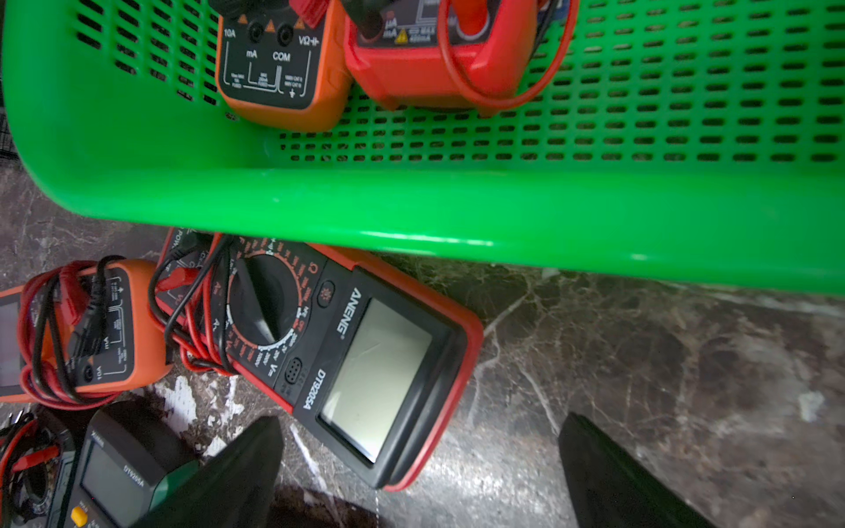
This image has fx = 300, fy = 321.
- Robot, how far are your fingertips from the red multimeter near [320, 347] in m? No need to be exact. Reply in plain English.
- Looks like 0.07 meters.
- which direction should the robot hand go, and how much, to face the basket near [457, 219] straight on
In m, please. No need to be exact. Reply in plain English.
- Shift 0.01 meters to the right and 0.07 meters up.
